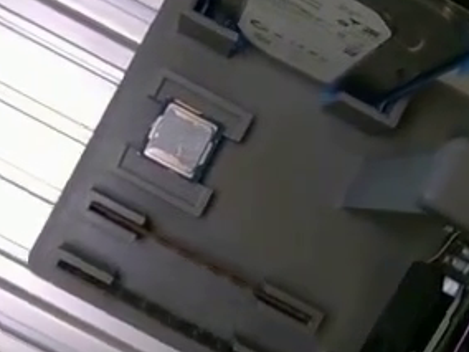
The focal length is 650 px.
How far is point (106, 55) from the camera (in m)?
0.374
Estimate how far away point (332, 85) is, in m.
0.354
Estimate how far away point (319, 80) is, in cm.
35.6
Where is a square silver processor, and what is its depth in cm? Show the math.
Position in the image: (180, 141)
Opposite edges: (152, 123), (208, 154)
Size in pixels = sqrt((208 - 152)**2 + (154 - 123)**2) = 64 px
Physical size ~ 3.5 cm
Distance = focal length * physical size / size in pixels = 650 * 3.5 / 64 = 35.5 cm
